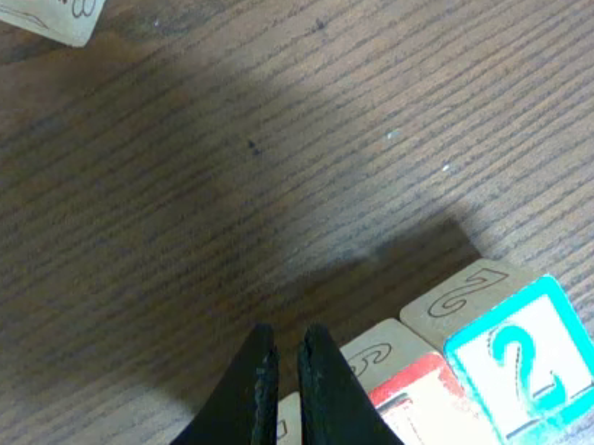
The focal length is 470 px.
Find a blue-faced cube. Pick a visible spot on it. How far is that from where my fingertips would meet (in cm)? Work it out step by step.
Where the fingertips would meet: at (279, 352), depth ≈ 9.5 cm
Blue-faced cube: at (523, 357), depth ≈ 9.9 cm
Ahead = object depth − fingertip depth = 9.9 − 9.5 = 0.4 cm
Right of the fingertips ≈ 5.2 cm
Down from the fingertips ≈ 0.3 cm
Straight-line distance = √(ahead² + right² + down²) = √(0.4² + 5.2² + 0.3²) = 5.2 cm
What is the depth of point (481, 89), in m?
0.133
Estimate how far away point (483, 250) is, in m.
0.130
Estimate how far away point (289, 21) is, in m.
0.129
